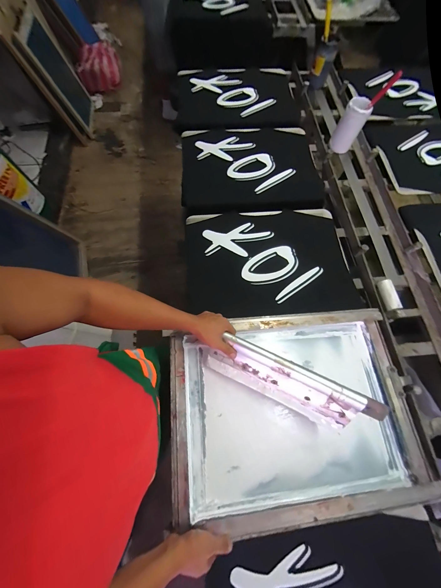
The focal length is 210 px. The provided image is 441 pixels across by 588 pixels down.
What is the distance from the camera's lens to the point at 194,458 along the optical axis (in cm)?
52.7

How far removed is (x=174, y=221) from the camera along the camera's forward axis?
163.6 centimetres

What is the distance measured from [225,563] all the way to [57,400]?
0.633 meters

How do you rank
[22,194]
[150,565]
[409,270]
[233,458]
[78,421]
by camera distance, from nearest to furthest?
[78,421] < [150,565] < [233,458] < [409,270] < [22,194]

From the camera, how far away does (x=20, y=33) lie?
1.405 meters

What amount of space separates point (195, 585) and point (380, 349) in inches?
56.80

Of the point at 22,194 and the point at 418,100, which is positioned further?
the point at 22,194

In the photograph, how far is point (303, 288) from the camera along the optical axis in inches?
28.20

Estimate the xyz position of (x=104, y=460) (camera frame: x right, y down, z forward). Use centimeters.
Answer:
(-13.8, 19.8, 25.5)

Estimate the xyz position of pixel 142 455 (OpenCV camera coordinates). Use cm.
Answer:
(-12.8, 26.4, 35.0)

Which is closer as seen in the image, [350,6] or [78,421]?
[78,421]

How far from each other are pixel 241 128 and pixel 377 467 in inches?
52.86

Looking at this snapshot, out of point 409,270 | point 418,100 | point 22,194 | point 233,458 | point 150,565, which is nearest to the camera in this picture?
point 150,565

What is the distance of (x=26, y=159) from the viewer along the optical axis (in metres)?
1.792

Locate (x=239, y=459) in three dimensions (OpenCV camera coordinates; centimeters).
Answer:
(4.7, 41.3, 53.4)

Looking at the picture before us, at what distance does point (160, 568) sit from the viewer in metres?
0.370

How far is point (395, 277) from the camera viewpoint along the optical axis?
78.9 cm

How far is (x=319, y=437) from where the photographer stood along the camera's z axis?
1.830 feet

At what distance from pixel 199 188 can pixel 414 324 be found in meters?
1.072

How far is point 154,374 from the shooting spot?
23.48 inches

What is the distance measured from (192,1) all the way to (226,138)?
128.0cm

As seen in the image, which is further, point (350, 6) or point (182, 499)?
point (350, 6)

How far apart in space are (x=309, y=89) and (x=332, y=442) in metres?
1.612
